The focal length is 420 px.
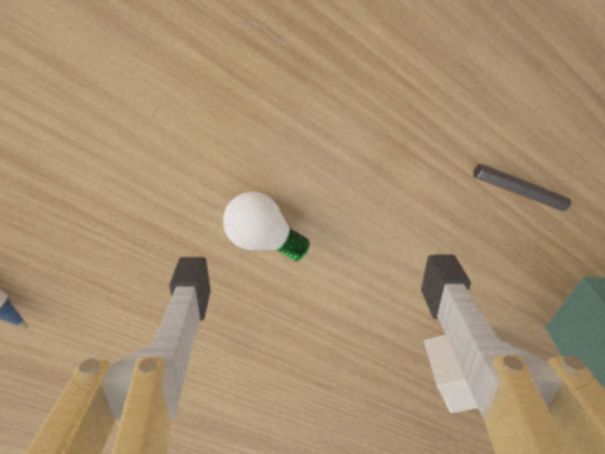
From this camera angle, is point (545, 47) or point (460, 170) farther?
point (460, 170)

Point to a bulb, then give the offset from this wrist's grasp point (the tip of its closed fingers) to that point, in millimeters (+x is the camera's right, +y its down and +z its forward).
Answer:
[262, 226], offset (-20, -17, 9)

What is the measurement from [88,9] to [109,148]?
5.0 centimetres

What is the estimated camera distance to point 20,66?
0.464 ft

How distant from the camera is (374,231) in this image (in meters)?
0.192

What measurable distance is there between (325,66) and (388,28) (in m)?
0.023

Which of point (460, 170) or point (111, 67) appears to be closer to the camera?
point (111, 67)

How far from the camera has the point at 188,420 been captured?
303 millimetres

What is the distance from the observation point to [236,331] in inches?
9.33

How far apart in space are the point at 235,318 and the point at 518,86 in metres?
0.171

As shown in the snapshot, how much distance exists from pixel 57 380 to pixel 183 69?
0.759 ft

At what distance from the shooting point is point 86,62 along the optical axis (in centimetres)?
14.1

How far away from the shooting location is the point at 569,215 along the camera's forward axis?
18.9cm

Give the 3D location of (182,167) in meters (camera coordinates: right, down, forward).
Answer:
(-0.049, -0.024, 0.168)

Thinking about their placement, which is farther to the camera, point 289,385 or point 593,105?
point 289,385

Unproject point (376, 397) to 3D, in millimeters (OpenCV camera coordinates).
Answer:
(49, 115, 285)

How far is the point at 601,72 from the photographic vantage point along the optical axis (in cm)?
14.9

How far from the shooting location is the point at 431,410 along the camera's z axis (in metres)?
0.296
